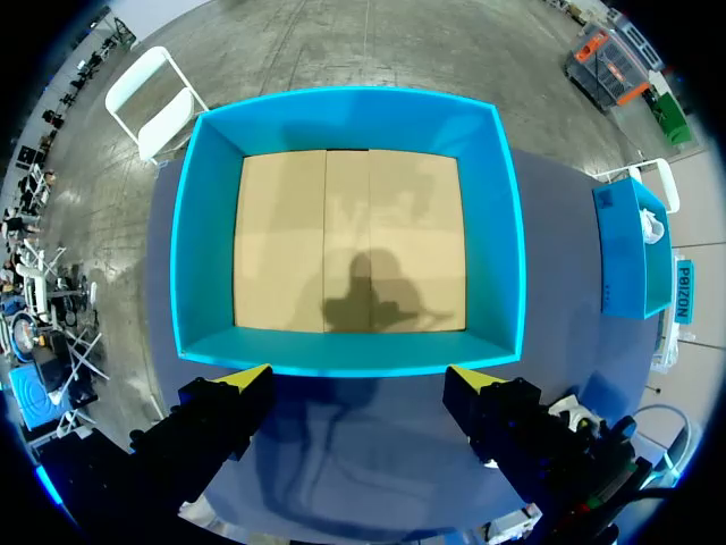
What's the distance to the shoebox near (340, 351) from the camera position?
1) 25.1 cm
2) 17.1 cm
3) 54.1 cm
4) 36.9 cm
1) 25.1 cm
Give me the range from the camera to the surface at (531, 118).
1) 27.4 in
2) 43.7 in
2) 43.7 in
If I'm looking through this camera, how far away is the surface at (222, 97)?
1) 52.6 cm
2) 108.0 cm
2) 108.0 cm
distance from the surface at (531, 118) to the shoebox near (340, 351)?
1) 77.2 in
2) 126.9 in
1) 77.2 in
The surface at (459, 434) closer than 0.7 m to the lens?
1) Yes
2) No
1) Yes
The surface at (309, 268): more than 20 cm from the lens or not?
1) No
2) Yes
2) Yes
